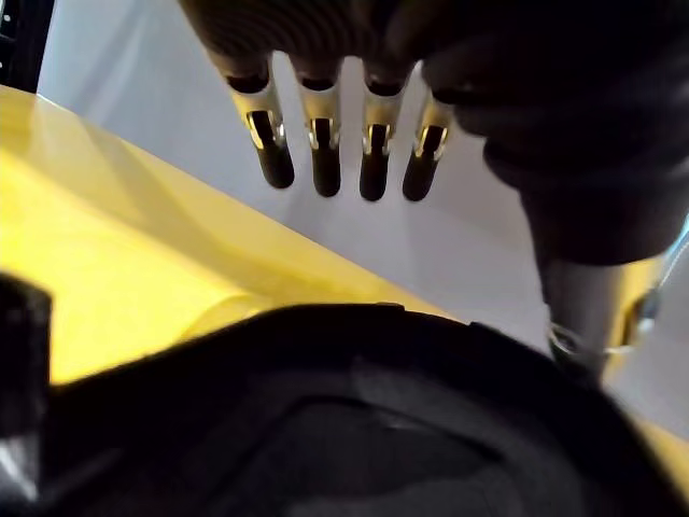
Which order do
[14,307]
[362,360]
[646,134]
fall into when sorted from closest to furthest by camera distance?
[646,134], [14,307], [362,360]

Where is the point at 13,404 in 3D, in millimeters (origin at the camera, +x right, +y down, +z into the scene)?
(-65, 25, 65)

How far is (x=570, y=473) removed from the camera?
0.089m

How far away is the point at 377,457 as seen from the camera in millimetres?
85

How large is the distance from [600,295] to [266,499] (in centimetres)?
8.9

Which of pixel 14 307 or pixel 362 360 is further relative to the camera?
pixel 362 360

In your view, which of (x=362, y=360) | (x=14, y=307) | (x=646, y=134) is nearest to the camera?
(x=646, y=134)

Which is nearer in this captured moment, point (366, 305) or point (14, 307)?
point (14, 307)

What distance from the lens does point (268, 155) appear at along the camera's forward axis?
0.583 ft

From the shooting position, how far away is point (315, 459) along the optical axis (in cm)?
8.4

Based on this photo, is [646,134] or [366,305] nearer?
[646,134]

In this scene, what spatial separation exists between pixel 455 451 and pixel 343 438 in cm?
2.9

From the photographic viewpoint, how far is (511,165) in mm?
61

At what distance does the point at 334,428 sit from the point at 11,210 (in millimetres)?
190

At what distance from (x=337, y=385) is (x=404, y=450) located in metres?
0.024

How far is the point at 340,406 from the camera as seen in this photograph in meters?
0.093

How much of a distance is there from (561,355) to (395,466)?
5.1 centimetres

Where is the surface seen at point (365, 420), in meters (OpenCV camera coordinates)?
(0.004, 0.038, 0.090)

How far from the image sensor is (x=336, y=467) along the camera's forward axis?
0.083 m

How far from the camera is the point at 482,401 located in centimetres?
9.5

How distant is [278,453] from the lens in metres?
0.088

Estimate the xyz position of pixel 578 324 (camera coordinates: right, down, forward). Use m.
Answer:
(0.053, 0.011, 0.079)
